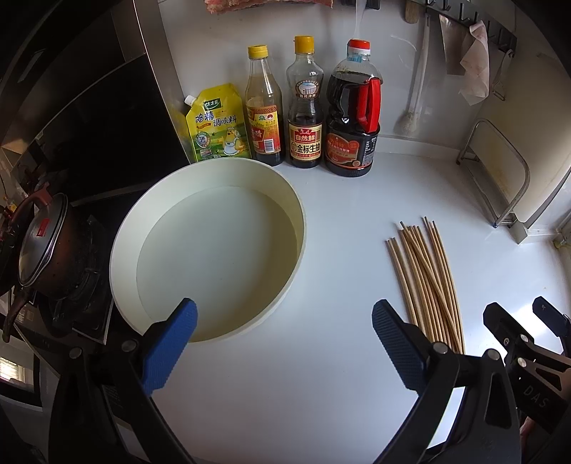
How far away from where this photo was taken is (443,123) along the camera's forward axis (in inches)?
14.18

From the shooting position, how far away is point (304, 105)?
31.7 centimetres

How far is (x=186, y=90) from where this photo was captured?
0.336 metres

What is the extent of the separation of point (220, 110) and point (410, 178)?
1.378 feet

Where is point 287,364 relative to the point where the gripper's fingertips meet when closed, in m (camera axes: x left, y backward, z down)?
(-0.002, -0.108, 0.119)

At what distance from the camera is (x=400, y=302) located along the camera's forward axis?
0.268 metres

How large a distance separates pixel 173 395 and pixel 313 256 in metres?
0.290

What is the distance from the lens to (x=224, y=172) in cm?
35.1

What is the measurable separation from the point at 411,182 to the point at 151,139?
54.1cm

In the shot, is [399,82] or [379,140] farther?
[379,140]

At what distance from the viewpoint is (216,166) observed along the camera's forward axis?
1.125 ft

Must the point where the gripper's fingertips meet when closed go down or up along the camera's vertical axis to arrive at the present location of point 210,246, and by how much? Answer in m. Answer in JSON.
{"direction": "up", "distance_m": 0.024}

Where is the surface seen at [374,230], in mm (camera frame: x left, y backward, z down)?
(-146, -336, -14)

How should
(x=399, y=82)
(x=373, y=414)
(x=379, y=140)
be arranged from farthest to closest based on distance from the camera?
1. (x=379, y=140)
2. (x=399, y=82)
3. (x=373, y=414)

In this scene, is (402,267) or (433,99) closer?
(402,267)

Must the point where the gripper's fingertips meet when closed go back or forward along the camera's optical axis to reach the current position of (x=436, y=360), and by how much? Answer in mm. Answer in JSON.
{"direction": "back", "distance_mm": 74}

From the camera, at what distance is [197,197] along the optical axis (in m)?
0.364

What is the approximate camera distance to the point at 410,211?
0.352 meters

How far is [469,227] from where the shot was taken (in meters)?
0.323

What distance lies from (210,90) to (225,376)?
1.611 ft

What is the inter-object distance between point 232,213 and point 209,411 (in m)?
0.296

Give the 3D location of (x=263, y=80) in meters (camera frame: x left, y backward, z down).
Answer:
(0.036, -0.289, -0.261)

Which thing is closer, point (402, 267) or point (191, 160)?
point (402, 267)

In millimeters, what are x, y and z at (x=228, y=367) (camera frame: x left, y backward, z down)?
(72, -238, 163)

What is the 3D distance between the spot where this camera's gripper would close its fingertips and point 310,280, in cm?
17.4

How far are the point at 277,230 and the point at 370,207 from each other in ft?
0.568

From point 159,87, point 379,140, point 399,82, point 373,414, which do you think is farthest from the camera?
point 379,140
